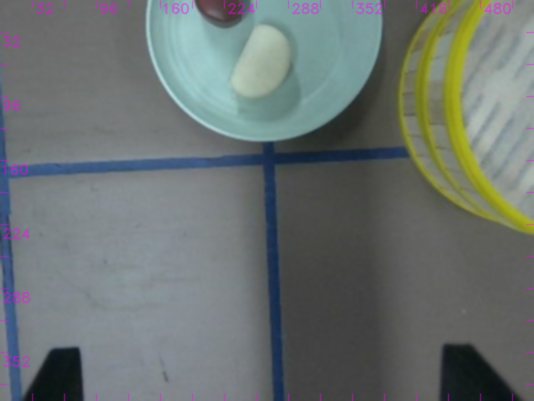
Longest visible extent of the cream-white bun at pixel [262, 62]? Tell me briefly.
Probably 6.2 centimeters.
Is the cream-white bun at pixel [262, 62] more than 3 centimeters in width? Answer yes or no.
Yes.
